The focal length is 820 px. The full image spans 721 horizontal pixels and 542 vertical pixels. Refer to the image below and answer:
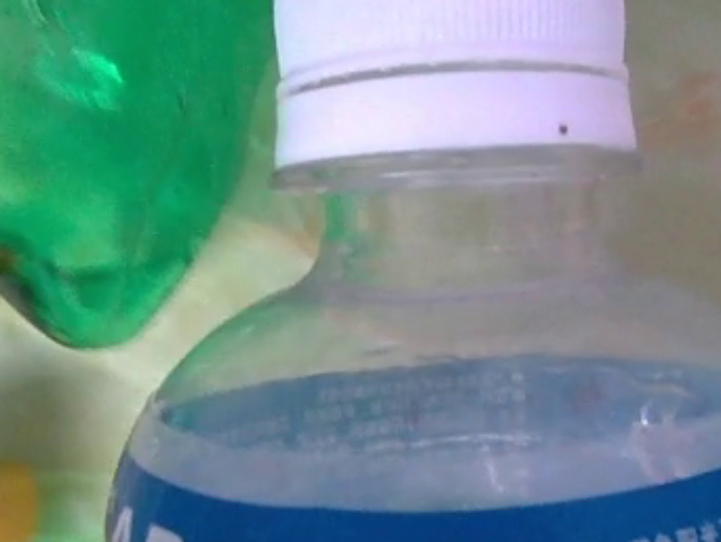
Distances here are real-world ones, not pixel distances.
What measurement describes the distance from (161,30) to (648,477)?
0.258 feet

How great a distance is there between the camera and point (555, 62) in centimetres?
6.0

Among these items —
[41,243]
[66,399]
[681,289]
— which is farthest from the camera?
[66,399]

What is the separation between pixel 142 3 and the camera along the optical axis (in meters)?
0.099

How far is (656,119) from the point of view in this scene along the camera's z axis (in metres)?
0.128

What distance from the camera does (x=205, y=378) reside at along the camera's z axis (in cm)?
6.6

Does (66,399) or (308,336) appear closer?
(308,336)

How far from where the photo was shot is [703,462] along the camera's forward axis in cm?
5.0

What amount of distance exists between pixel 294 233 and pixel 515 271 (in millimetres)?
83

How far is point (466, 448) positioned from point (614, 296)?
0.020 meters

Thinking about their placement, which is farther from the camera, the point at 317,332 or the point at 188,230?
the point at 188,230

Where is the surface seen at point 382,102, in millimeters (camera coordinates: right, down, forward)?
(2, -12, 62)

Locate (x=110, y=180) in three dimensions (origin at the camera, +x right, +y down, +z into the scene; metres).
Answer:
(-0.030, -0.011, 0.105)

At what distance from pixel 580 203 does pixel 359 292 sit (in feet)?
0.063

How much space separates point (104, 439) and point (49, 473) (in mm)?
12

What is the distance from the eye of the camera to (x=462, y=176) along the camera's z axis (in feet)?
0.202

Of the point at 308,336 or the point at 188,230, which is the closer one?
the point at 308,336

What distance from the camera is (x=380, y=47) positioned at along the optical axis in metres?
0.061

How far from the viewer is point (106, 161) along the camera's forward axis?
0.339ft

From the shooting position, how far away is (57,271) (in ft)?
0.352

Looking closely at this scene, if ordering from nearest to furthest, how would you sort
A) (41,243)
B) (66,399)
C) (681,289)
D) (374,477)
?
(374,477) < (41,243) < (681,289) < (66,399)

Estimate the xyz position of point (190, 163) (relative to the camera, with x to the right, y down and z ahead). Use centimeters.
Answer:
(-2.2, -1.4, 11.2)
